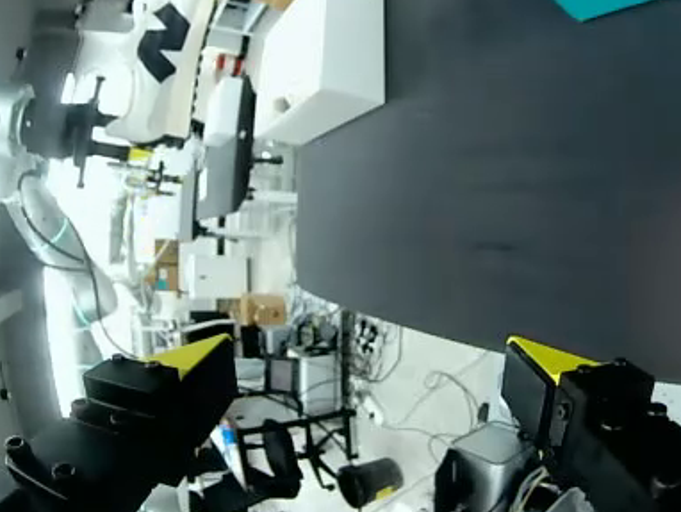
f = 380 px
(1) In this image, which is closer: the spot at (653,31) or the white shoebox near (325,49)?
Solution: the spot at (653,31)
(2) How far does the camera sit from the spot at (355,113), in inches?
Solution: 28.8 in
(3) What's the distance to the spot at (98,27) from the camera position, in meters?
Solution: 3.702 m
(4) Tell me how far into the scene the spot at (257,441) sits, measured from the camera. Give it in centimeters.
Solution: 275.1 cm
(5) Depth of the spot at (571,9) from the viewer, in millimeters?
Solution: 299 mm
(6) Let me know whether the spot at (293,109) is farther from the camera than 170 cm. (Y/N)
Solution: N
